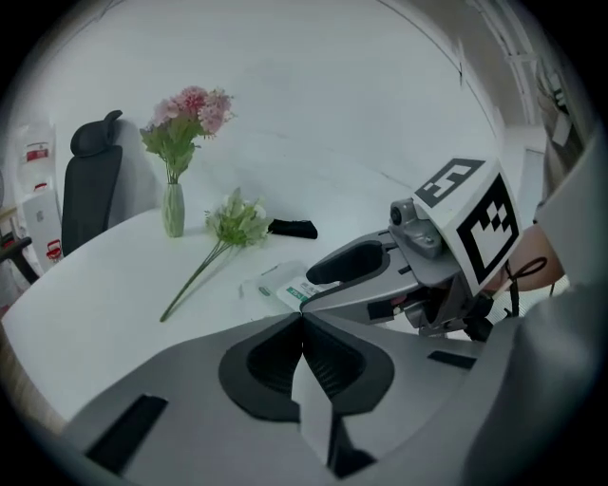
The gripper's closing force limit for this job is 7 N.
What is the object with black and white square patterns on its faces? It is a white block printed with black-and-white fiducial markers.
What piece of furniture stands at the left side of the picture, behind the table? A black office chair
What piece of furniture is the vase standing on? Table
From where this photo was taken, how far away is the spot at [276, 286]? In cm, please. 18.0
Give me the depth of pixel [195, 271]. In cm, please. 21.7
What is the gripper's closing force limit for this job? The closing force limit is 7 N.
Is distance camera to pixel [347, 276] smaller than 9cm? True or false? False
